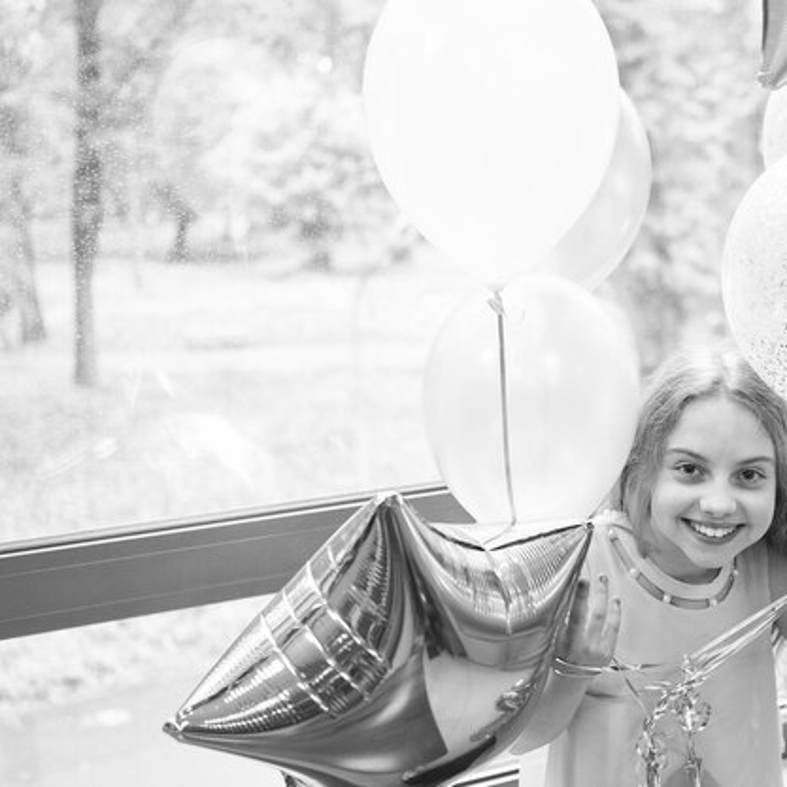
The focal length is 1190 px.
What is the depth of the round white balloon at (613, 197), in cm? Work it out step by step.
Edge pixels: (631, 99), (544, 273)
True size ≈ 19.1 cm
Apparent size = √((631 - 544)² + (273 - 99)²) = 195 px
Depth = focal length × true size / apparent size = 1190 × 19.1 / 195 = 116.6 cm
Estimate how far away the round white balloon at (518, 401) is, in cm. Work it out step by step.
Edge pixels: (527, 276), (527, 524)
True size ≈ 21.7 cm
Apparent size = 524 - 276 = 248 px
Depth = focal length × true size / apparent size = 1190 × 21.7 / 248 = 104.1 cm
